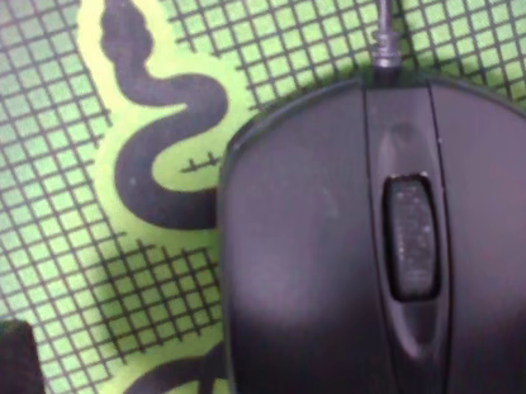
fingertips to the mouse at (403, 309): 13 mm
